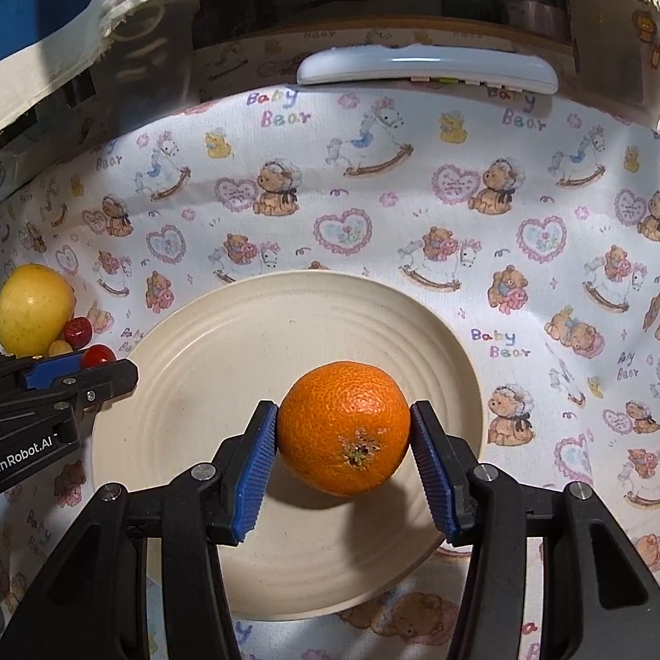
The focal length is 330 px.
From the camera's view, which of the two is not the rightmost: the mandarin at x=342, y=424 or the small red tomato at x=79, y=330?
1) the small red tomato
2) the mandarin

1)

When the mandarin at x=342, y=424 is spotted after the small red tomato at x=79, y=330 during a straight side-to-side glance across the photo, toward which side, left or right, is the glance moving?
1) left
2) right

2)

